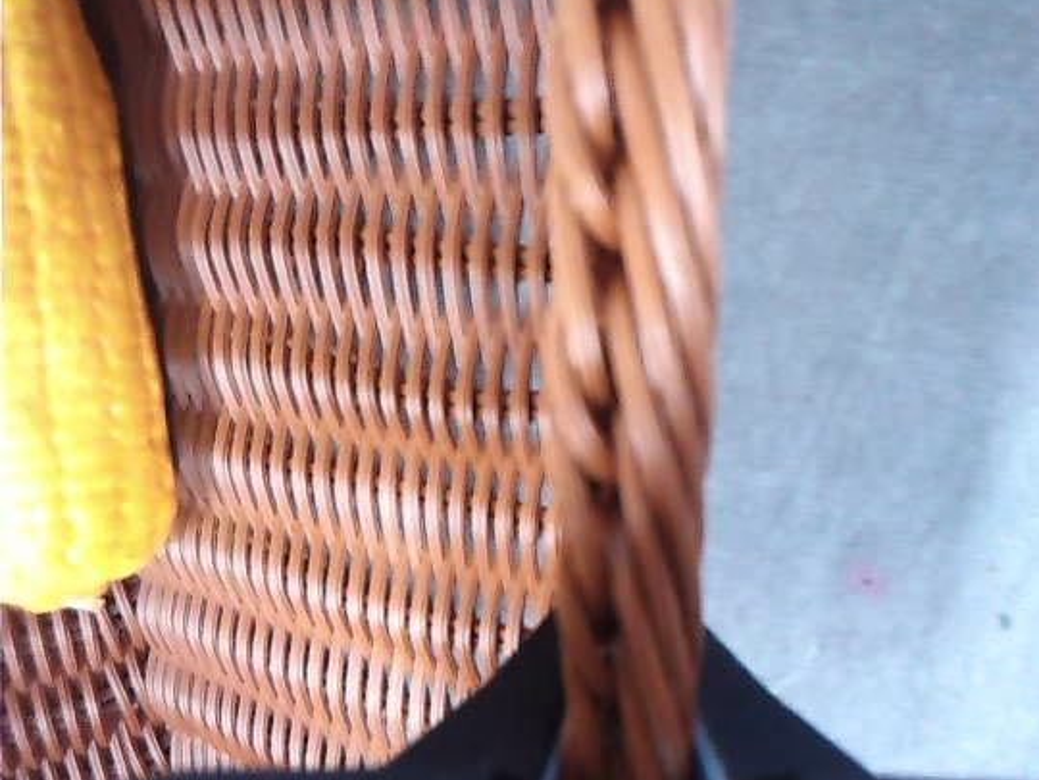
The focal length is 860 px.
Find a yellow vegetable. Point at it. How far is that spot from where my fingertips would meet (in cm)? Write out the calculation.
Where the fingertips would meet: pixel (637, 646), depth ≈ 12.3 cm
Yellow vegetable: pixel (87, 480), depth ≈ 18.7 cm
Ahead = object depth - fingertip depth = 18.7 - 12.3 = 6.4 cm
Right of the fingertips ≈ -11.7 cm
Down from the fingertips ≈ -2.1 cm
Distance = √(ahead² + right² + down²) = √(6.4² + (-11.7)² + (-2.1)²) = 13.5 cm
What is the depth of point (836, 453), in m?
0.239
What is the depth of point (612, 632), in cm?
8.3
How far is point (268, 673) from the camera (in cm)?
20.2
